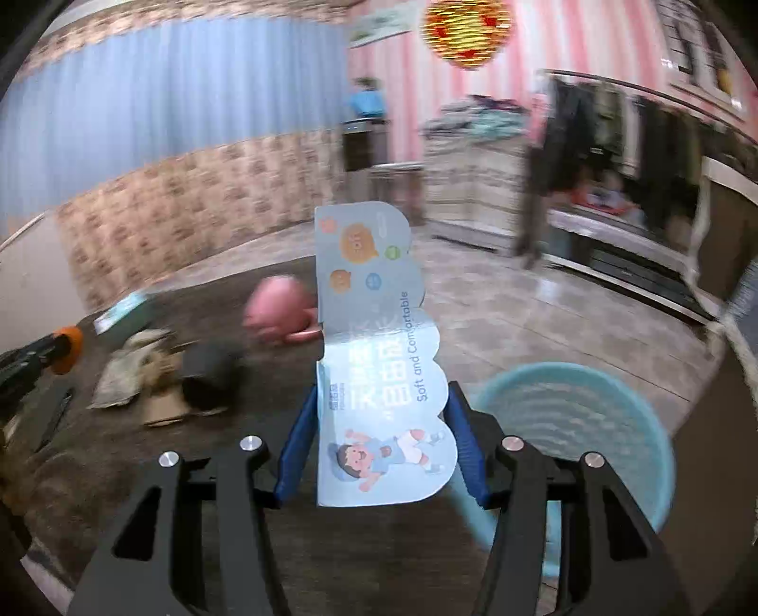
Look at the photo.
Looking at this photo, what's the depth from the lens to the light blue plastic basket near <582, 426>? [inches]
12.2 in

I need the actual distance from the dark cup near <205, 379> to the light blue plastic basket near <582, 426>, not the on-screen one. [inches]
18.4 in

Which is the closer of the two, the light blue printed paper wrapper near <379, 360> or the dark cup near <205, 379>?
the light blue printed paper wrapper

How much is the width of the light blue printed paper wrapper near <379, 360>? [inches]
2.0 in

